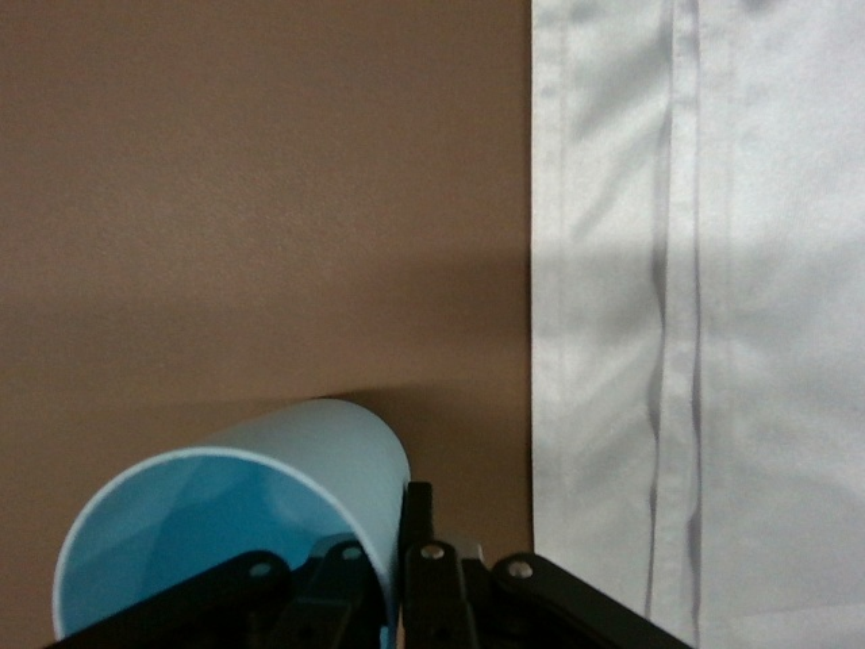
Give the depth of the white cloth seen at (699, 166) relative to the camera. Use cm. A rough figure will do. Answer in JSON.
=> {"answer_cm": 17}
